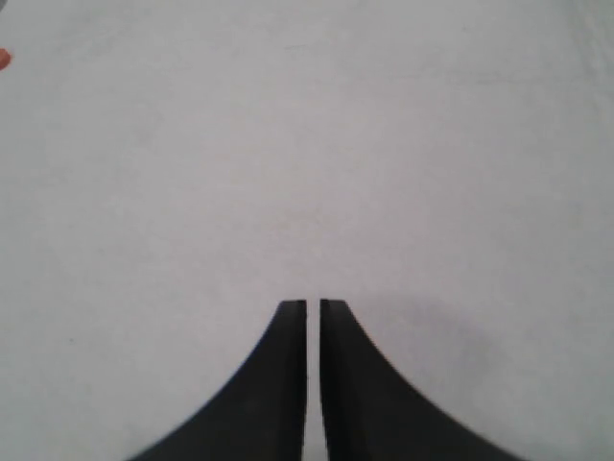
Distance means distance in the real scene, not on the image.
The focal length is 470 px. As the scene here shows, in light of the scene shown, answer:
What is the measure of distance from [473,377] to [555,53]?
21.8cm

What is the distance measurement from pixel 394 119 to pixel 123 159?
16.7 cm

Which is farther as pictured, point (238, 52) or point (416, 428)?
point (238, 52)

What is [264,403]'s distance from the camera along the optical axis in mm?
73

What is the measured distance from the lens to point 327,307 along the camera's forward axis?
0.360 feet

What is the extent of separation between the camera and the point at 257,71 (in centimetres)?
33.4

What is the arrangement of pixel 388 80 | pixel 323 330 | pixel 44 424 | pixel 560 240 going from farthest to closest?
pixel 388 80
pixel 560 240
pixel 44 424
pixel 323 330

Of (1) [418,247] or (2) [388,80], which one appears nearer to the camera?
(1) [418,247]

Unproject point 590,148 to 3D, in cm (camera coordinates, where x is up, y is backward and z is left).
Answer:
(3.3, -25.9, -15.3)

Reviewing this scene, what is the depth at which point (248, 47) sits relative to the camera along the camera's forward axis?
352 millimetres

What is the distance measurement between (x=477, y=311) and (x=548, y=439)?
54 millimetres

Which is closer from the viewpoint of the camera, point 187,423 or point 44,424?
point 187,423

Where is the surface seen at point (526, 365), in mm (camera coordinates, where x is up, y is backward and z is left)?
(-64, -197, -90)

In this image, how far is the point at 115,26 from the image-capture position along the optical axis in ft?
1.241

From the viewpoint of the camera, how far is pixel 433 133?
0.275m

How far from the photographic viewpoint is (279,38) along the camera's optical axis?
1.164 feet

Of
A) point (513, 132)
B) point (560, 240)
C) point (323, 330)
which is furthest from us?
point (513, 132)

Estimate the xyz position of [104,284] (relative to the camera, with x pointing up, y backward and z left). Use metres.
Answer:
(-0.037, -0.238, 0.101)

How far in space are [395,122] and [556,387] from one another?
0.540 feet

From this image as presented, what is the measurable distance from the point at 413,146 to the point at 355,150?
1.33 inches

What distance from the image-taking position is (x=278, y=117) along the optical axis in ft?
0.998

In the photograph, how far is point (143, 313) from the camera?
0.227 m

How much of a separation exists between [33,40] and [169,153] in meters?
0.176
